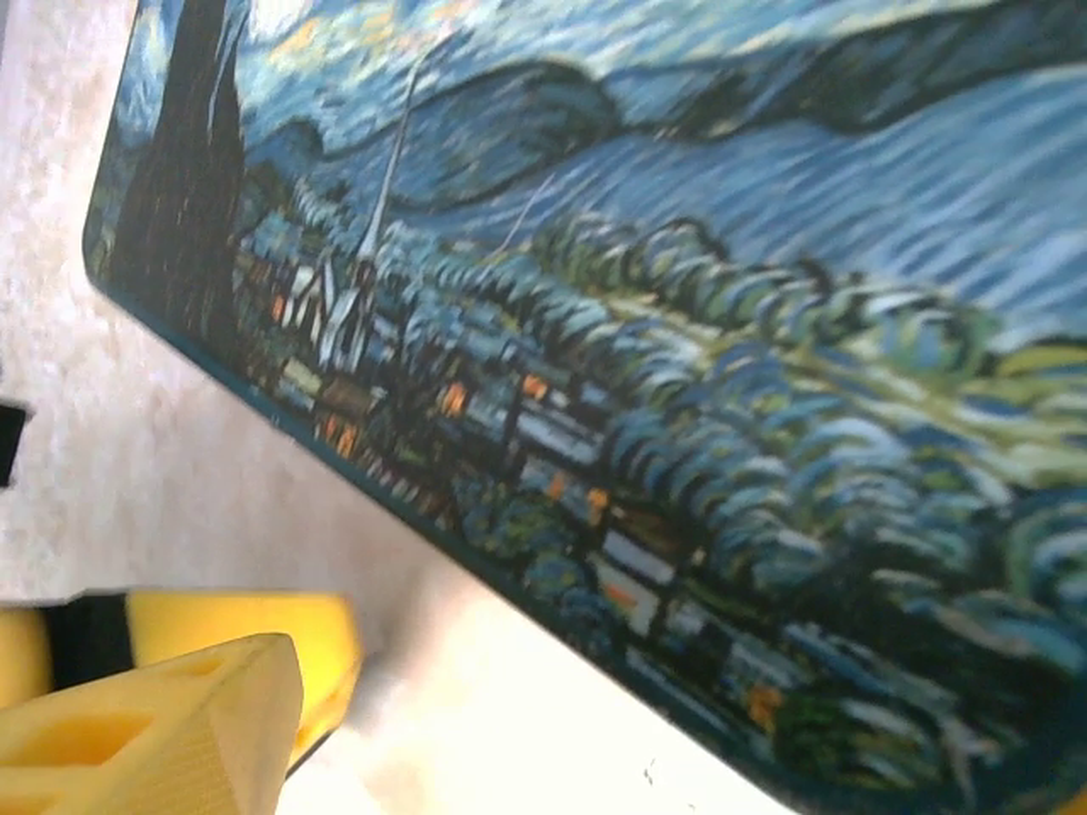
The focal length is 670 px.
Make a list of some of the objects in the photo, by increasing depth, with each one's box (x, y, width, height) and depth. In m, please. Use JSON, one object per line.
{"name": "black plastic part", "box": [42, 594, 94, 97], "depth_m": 0.155}
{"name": "black plastic part", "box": [0, 402, 29, 87], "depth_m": 0.161}

